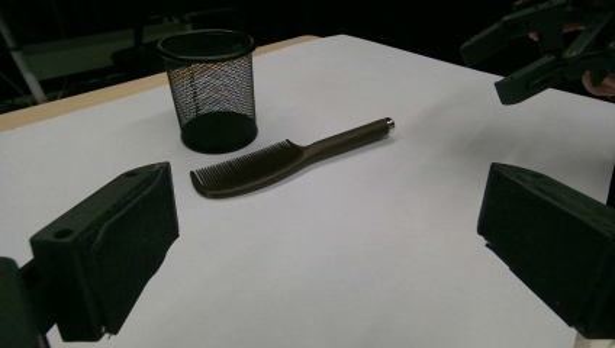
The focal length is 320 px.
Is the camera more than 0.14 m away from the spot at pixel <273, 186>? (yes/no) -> yes
